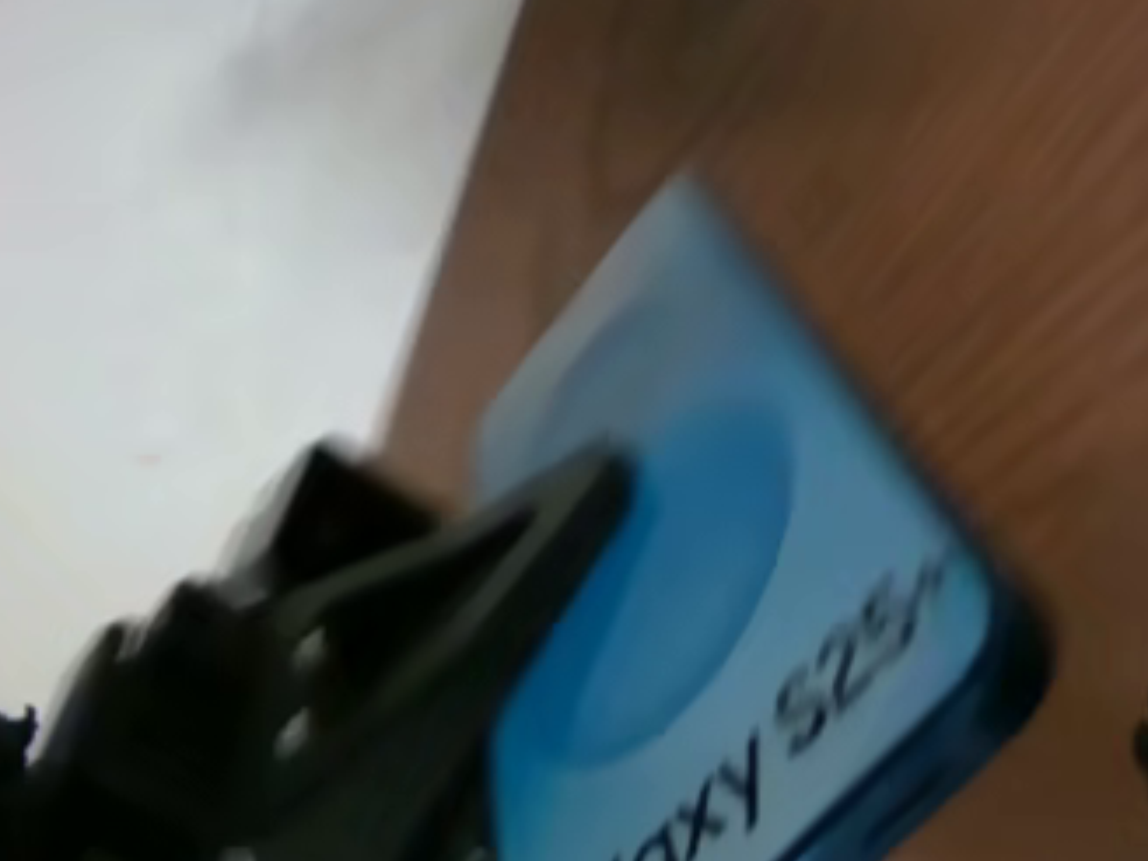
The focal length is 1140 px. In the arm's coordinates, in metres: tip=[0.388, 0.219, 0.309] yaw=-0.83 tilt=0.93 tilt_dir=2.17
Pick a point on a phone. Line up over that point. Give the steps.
Phone: pixel (789, 670)
Going straight down, the gripper lands at: (826, 631)
Offset right in the image ~ -0.003 m
Offset up in the image ~ -0.007 m
Image right, in the arm's axes = (cos(yaw), sin(yaw)) = (cos(-0.83), sin(-0.83)) = (0.675, -0.738)
Image up, in the arm's axes = (-sin(yaw), cos(yaw)) = (0.738, 0.675)
Move = offset right * image right + offset up * image up = -0.003 * (0.675, -0.738) + (-0.007) * (0.738, 0.675) = (-0.007, -0.003) m
Goal = tip + move = (0.388, 0.219) + (-0.007, -0.003) = (0.381, 0.216) m
Distance to move = sqrt((-0.007)**2 + (-0.003)**2) = 0.008 m
Lined up to begin with (within 0.02 m)? 0.008 < 0.02, so yes
